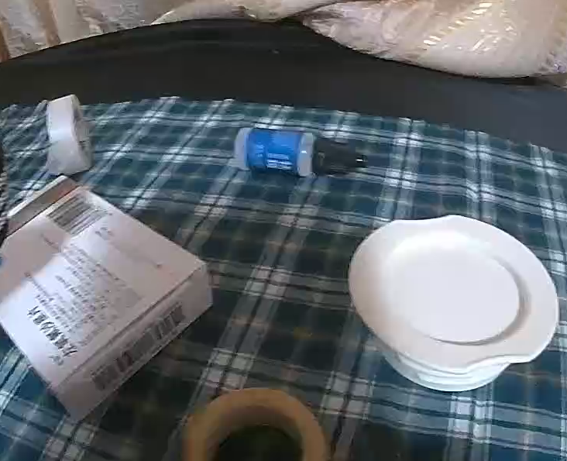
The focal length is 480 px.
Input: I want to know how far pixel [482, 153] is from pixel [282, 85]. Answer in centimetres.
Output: Around 13.5 centimeters.
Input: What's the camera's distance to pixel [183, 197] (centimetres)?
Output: Somewhere near 21.4 centimeters.
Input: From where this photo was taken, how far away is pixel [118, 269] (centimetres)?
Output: Estimated at 15.1 centimeters.
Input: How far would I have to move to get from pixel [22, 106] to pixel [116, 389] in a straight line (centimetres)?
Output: It's about 29.7 centimeters.
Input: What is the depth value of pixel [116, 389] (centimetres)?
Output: Somewhere near 13.8 centimeters.
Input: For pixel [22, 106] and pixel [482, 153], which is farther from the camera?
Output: The farther one is pixel [22, 106].
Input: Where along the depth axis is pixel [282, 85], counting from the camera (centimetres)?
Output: 30.3 centimeters from the camera.
